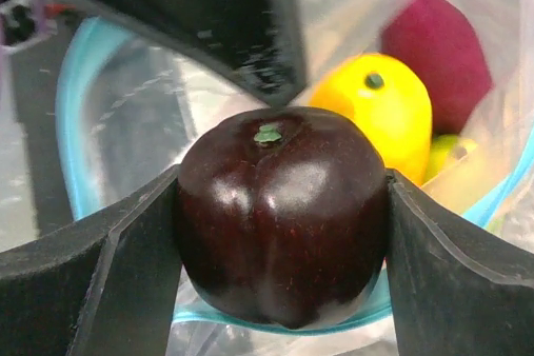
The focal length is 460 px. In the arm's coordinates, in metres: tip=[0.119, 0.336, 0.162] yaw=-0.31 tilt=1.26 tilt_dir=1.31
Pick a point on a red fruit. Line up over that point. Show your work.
Red fruit: at (430, 37)
Going straight down, the gripper lands at: (285, 177)
Gap right in the picture ≈ 0.059 m
Gap up in the picture ≈ 0.083 m
Picture right, in the arm's axes = (cos(yaw), sin(yaw)) = (cos(-0.31), sin(-0.31)) = (0.952, -0.305)
Picture up, in the arm's axes = (-sin(yaw), cos(yaw)) = (0.305, 0.952)
Move = gap right · picture right + gap up · picture up = 0.059 · (0.952, -0.305) + 0.083 · (0.305, 0.952) = (0.081, 0.061) m
Target = tip + move = (0.119, 0.336) + (0.081, 0.061) = (0.200, 0.397) m
Length of the move = √(0.081² + 0.061²) = 0.101 m
Already lined up (within 0.02 m)? 0.101 ≥ 0.02, so no
